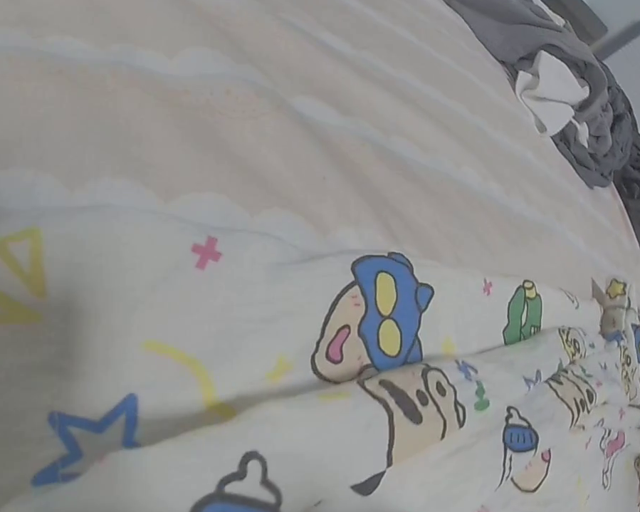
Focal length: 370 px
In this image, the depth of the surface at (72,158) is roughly 10 centimetres.
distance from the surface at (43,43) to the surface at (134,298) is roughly 12 centimetres
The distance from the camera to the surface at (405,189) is 19 centimetres.
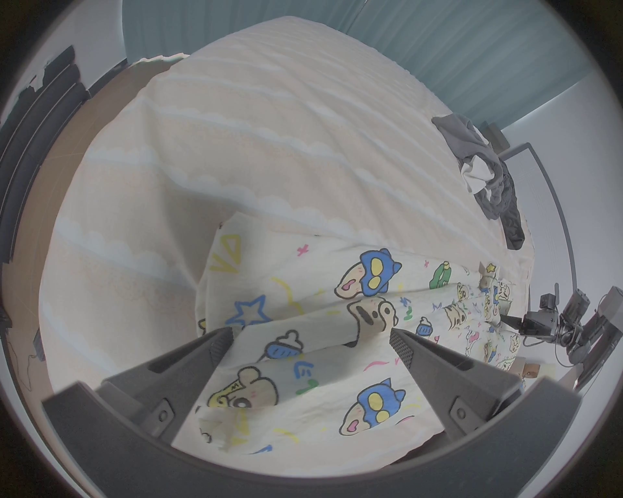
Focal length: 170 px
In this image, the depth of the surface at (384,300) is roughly 11 centimetres.
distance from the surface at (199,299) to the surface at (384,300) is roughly 12 centimetres
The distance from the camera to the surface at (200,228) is 10 centimetres.
